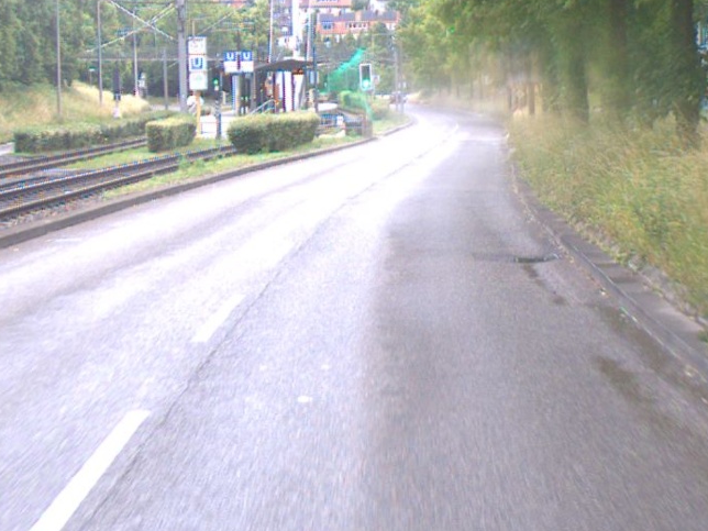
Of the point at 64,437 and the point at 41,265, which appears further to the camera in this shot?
the point at 41,265

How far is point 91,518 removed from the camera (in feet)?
23.0

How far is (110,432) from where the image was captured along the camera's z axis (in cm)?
883

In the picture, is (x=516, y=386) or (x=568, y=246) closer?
(x=516, y=386)

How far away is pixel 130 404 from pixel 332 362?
212cm

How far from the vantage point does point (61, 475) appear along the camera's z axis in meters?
7.73

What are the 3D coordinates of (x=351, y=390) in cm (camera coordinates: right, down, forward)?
(-1, 66, 995)

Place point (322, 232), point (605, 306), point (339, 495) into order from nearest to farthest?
point (339, 495), point (605, 306), point (322, 232)

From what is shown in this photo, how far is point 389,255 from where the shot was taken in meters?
19.5

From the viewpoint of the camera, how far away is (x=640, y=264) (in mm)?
16271

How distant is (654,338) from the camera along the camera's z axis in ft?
41.4

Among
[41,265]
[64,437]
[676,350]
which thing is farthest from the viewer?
[41,265]

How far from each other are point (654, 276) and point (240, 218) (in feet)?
36.8

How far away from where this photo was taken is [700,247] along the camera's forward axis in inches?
515

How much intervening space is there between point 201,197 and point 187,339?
19697 mm

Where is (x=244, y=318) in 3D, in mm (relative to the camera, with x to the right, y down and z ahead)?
(-826, 376, 13514)

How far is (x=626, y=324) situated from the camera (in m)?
13.3

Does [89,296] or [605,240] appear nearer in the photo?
[89,296]

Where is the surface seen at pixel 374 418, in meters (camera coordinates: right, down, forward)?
(0.11, 0.74, 9.23)

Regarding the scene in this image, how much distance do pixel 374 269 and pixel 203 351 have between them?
20.3 feet

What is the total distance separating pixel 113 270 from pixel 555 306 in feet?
15.8

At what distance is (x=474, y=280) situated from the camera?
1653 cm

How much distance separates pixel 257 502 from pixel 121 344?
497 cm
